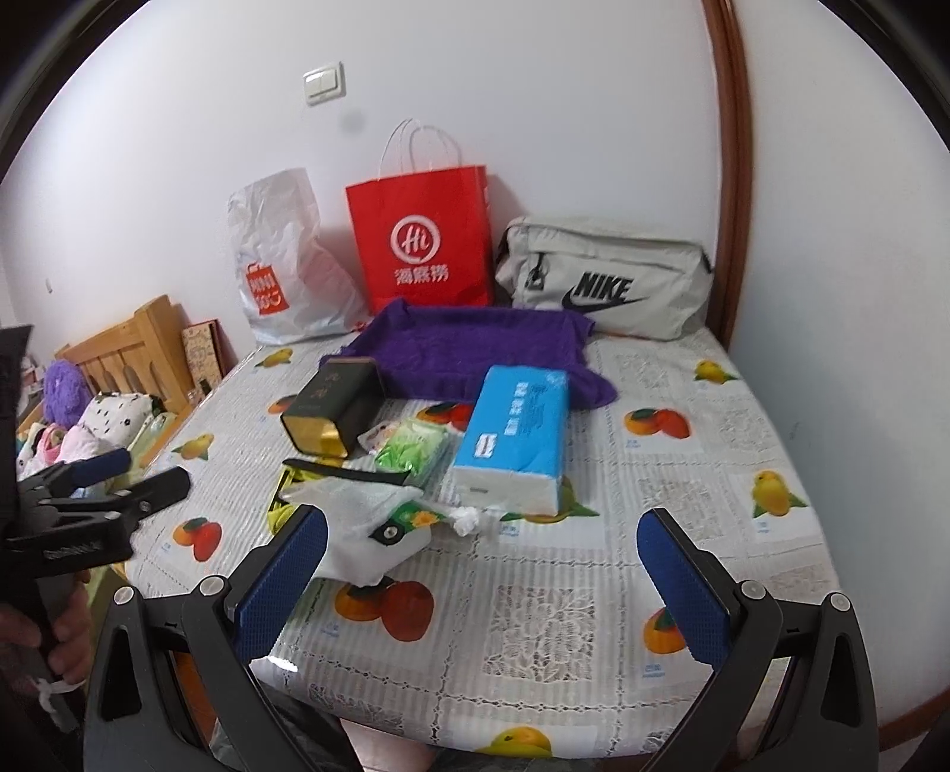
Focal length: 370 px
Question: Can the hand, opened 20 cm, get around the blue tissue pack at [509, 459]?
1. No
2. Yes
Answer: 2

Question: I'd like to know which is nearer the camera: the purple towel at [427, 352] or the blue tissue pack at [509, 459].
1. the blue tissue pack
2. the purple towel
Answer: 1

